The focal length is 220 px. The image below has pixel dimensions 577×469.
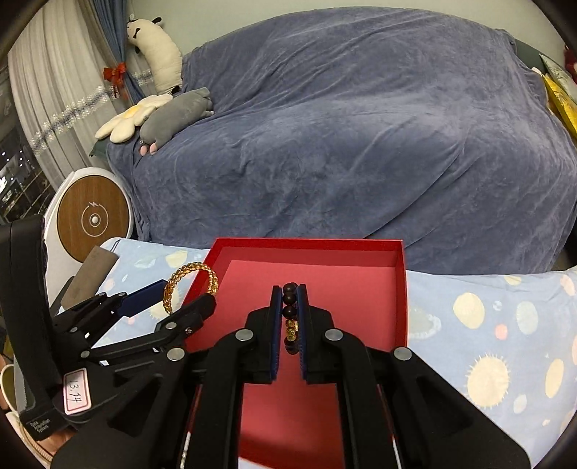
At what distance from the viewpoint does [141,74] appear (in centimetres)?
114.1

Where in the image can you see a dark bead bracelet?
[289,299]

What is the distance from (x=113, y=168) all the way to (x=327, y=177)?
43.12 inches

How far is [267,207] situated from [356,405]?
74.5 centimetres

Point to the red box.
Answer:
(307, 243)

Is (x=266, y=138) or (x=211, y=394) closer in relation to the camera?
(x=211, y=394)

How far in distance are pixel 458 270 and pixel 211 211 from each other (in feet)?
3.126

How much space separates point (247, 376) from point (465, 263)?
0.783 meters

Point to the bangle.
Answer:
[179, 275]

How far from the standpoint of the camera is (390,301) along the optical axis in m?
0.223

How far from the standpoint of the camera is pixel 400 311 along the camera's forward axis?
0.192 metres

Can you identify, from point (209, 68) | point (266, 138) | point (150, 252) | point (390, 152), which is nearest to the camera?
point (150, 252)

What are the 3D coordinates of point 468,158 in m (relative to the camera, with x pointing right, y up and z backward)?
(0.501, 0.213, -0.449)

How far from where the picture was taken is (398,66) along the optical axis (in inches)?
24.92

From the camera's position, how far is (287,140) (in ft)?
2.060

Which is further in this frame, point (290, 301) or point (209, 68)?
point (209, 68)

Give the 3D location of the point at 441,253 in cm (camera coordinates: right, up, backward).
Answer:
(48.7, -6.0, -59.1)

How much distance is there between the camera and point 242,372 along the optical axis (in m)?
0.066

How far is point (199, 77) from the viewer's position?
1060 millimetres

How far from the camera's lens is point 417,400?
4.2 cm
